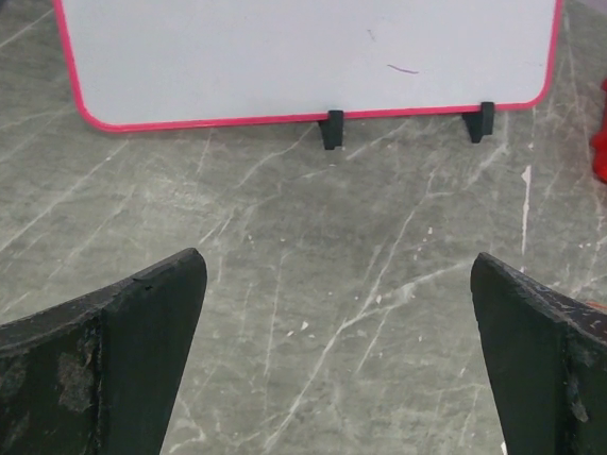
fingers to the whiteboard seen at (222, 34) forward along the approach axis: 0.246 m.
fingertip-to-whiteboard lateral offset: 0.100 m to the left.
